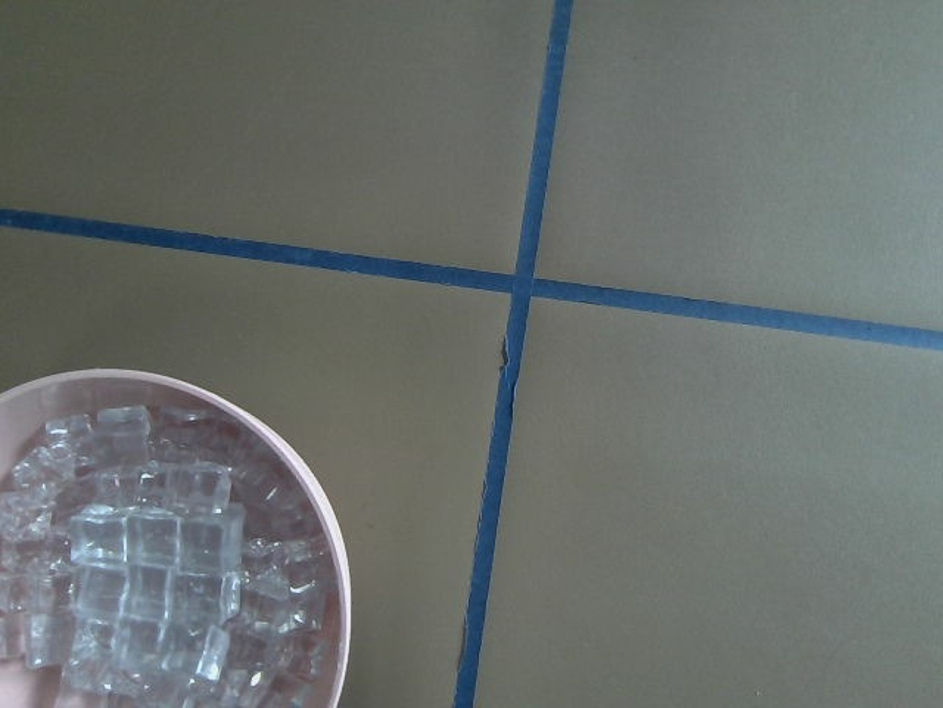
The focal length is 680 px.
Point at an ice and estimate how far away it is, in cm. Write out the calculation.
Location: (96, 530)
Endpoints: (97, 505), (97, 561)
Size in the image = 561 - 505 = 56 px
Real size ≈ 2.5 cm
Depth = focal length × real size / size in the image = 680 × 2.5 / 56 = 30.4 cm
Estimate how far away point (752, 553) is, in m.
0.362
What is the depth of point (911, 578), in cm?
35.9
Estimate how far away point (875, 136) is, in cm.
36.9
